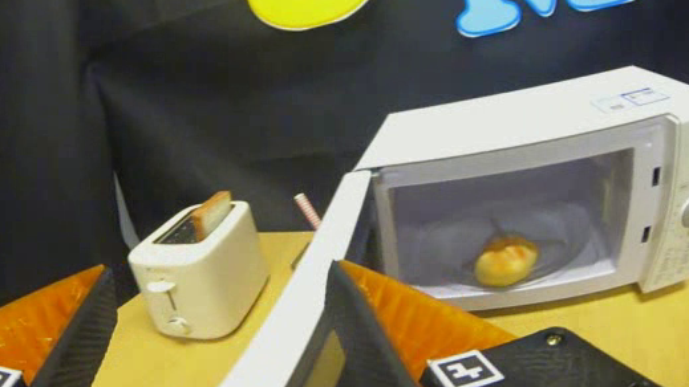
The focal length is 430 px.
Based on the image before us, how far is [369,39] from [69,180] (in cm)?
73.0

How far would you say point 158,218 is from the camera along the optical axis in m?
1.01

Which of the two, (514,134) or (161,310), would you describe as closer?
(514,134)

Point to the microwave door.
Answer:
(274, 375)

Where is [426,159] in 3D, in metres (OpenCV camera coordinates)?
(0.075, -0.032, 0.388)

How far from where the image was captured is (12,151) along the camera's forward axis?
0.69m

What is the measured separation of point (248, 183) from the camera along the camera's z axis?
2.964 feet

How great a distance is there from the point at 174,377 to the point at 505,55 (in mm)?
740

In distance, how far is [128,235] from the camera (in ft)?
3.42

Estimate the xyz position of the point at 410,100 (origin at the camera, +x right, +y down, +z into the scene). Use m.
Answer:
(0.124, -0.184, 0.762)

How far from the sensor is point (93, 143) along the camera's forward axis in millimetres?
888

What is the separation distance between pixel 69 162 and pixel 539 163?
0.91 meters

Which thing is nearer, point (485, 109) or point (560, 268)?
point (560, 268)

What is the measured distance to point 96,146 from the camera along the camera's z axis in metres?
0.90

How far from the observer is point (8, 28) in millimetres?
639

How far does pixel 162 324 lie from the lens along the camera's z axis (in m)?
0.53

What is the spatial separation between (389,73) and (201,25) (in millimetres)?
407

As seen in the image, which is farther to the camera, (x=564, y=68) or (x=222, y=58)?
(x=222, y=58)
